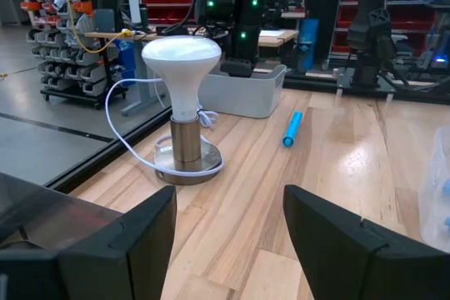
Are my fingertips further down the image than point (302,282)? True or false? False.
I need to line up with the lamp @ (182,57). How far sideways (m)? Left: 0.038 metres.
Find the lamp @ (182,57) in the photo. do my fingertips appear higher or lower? Lower.
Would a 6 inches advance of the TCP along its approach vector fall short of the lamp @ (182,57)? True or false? True.
